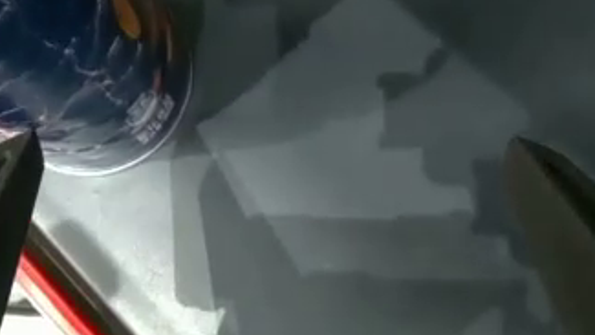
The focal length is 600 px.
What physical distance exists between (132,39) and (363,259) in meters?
0.106

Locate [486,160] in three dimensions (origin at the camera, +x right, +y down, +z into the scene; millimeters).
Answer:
(61, -2, 202)

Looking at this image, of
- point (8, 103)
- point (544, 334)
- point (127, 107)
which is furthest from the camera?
point (544, 334)

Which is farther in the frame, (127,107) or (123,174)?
(123,174)

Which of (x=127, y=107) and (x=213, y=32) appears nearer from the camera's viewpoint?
(x=127, y=107)

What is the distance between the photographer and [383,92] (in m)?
0.206

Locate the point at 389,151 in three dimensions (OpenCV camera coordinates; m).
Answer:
(0.030, -0.005, 0.204)

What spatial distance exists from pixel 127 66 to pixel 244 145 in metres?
0.075

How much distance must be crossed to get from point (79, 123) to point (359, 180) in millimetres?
98

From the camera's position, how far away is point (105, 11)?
0.115 metres

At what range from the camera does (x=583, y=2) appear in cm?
20.7

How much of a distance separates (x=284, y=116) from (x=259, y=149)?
1.4 cm

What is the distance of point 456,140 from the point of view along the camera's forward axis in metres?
0.203

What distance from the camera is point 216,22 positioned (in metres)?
0.211

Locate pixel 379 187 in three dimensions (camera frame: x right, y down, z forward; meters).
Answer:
(0.027, 0.007, 0.202)

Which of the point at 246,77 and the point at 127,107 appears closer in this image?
the point at 127,107

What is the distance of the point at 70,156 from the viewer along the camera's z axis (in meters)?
0.157

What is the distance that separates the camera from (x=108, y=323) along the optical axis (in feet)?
0.651

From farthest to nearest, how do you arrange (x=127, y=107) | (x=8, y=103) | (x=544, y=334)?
(x=544, y=334) > (x=127, y=107) > (x=8, y=103)

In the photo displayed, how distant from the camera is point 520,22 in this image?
0.207 m

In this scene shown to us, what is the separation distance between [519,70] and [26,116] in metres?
0.155

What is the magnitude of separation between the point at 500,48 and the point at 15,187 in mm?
162

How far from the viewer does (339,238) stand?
20.1 centimetres
